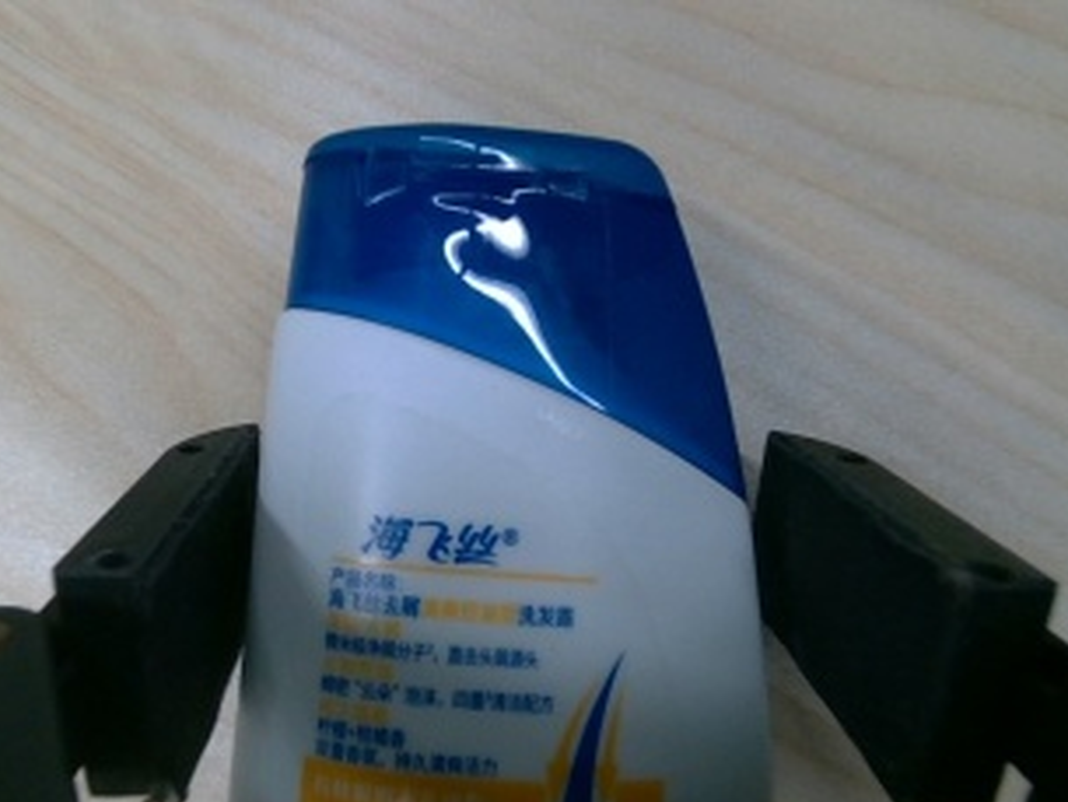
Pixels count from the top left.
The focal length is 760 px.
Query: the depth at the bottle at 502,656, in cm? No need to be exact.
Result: ~8 centimetres
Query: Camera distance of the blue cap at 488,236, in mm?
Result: ~68 millimetres
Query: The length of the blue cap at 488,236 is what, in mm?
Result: ~45 millimetres
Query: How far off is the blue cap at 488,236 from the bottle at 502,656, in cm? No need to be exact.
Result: ~4 centimetres
